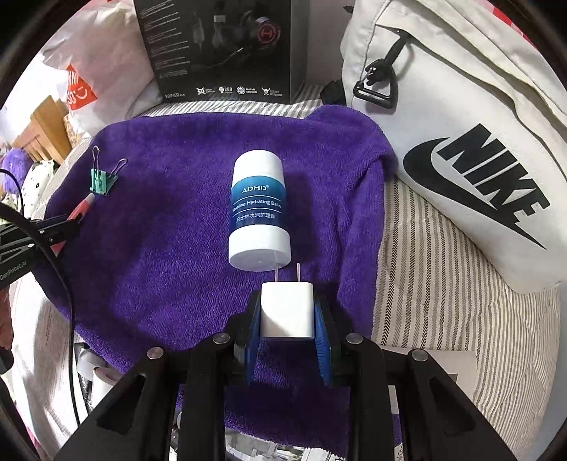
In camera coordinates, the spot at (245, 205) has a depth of 4.7 in.
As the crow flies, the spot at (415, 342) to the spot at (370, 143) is 5.7 in.
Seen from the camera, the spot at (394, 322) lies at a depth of 5.0 in.
